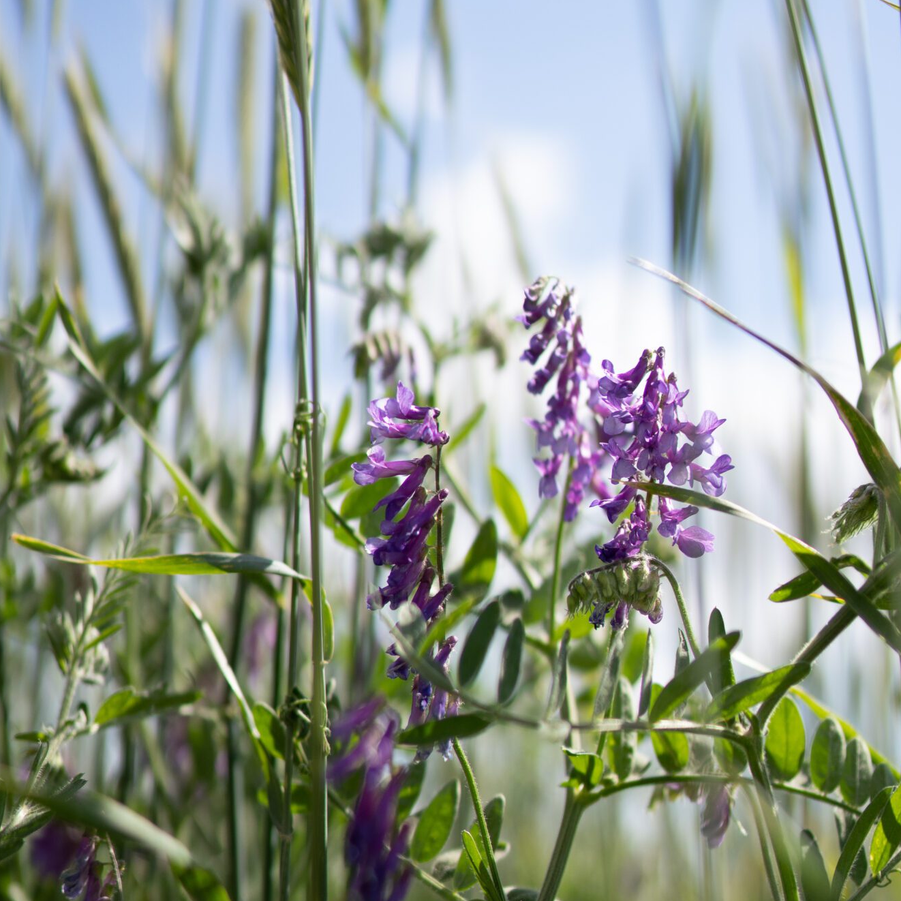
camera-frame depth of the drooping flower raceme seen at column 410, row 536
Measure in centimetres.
37.7 cm.
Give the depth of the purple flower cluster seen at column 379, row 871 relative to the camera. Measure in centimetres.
31.3 cm.
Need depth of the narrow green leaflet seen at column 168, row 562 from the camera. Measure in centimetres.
36.6 cm.
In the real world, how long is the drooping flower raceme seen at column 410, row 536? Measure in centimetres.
8.5 cm.
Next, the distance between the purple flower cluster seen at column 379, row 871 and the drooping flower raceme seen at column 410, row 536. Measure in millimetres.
90 mm.
